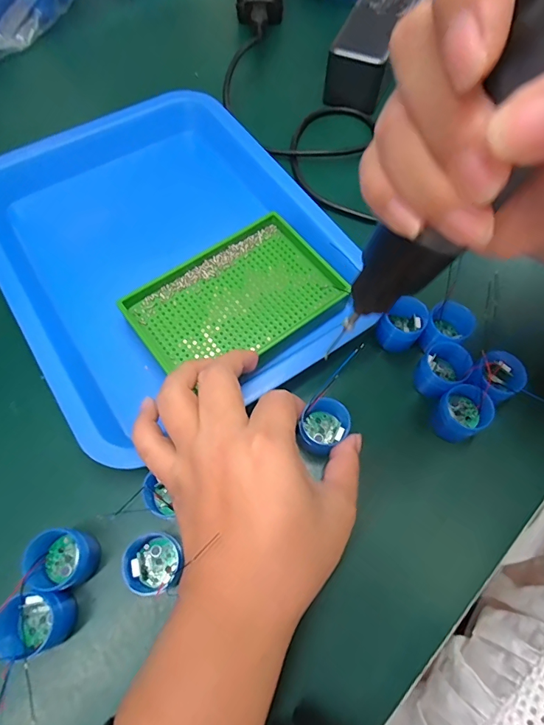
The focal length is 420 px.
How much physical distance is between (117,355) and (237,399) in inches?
5.65

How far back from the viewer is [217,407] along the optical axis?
0.669ft

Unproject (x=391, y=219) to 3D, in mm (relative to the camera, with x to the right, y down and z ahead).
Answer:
(40, -48, 141)

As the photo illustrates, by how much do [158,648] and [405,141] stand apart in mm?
214

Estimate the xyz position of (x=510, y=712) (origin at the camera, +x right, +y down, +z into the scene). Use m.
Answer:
(0.101, 0.148, 0.176)

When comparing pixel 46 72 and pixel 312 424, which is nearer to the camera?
pixel 312 424

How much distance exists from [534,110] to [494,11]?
0.89 inches

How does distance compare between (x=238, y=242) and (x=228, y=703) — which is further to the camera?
(x=238, y=242)

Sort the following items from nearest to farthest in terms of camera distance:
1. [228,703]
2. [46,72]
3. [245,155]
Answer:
[228,703], [245,155], [46,72]

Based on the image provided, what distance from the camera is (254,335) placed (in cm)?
28.3

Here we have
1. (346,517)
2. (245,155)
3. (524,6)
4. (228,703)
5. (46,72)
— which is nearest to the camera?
(524,6)

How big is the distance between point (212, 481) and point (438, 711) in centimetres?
15.7

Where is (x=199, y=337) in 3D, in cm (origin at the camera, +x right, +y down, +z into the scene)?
(-4.9, -1.7, 28.1)

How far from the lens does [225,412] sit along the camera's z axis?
7.93 inches

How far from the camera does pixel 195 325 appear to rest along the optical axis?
0.28 meters

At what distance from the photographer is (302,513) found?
7.20 inches

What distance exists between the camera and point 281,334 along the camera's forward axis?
0.28 m

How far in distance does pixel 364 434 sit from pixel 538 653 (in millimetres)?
139

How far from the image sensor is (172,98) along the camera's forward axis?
36.6 centimetres

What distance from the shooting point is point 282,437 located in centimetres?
19.1

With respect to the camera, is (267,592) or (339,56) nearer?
(267,592)

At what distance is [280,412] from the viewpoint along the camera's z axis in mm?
206

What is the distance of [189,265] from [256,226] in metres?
0.06
